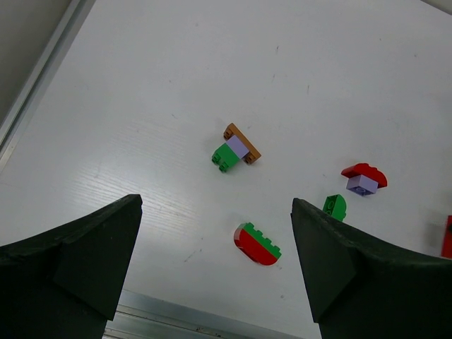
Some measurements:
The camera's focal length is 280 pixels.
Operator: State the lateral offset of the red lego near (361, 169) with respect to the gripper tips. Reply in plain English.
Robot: The arm's lateral step to align the jaws with the red lego near (361, 169) is 0.214 m to the right.
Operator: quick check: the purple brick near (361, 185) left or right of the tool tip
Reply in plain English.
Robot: To reach the purple brick near (361, 185), the hand has to go right.
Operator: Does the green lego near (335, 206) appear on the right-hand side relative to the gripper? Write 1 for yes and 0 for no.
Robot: 1
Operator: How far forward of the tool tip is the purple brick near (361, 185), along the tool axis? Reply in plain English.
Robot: Along the tool axis, the purple brick near (361, 185) sits beyond the tool tip by 0.171 m.
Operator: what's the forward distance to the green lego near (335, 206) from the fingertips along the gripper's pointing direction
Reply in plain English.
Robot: Depth-wise, along the approach, the green lego near (335, 206) lies in front of the fingers by 0.136 m.
